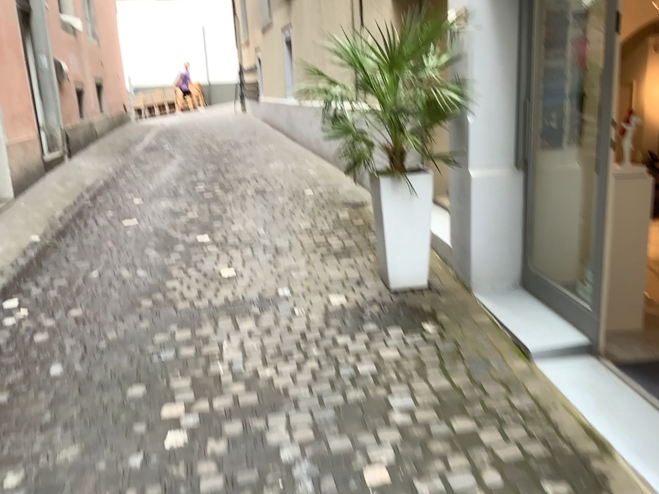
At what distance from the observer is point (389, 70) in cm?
319

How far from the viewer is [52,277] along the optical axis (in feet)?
13.6

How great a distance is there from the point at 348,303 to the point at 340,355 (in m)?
0.60

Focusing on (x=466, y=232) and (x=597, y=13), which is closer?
(x=597, y=13)

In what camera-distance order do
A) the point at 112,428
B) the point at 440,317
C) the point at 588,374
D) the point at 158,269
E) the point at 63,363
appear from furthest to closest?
the point at 158,269 > the point at 440,317 > the point at 63,363 > the point at 588,374 > the point at 112,428

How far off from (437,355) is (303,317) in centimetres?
81

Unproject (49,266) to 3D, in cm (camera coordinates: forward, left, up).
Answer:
(437, 201, -14)

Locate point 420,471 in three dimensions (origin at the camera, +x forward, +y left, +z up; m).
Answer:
(2.07, -0.31, -0.77)

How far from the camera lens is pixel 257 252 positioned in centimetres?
435

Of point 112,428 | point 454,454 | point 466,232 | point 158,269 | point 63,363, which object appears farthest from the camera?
point 158,269

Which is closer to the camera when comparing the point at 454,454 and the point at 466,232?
the point at 454,454

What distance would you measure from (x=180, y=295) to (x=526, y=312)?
6.67ft

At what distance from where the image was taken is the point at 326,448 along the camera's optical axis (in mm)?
2228

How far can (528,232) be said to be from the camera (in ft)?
11.8

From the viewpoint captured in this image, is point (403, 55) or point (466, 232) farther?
point (466, 232)

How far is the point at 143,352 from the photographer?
120 inches

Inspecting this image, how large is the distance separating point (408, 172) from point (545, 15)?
1143 millimetres

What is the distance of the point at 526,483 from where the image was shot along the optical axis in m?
1.98

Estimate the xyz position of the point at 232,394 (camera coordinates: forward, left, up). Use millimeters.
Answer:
(2624, 420, -638)

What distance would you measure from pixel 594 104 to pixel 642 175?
0.59m

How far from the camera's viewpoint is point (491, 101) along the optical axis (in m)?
3.37

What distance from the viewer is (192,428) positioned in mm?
2404

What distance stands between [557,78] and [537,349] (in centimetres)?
157
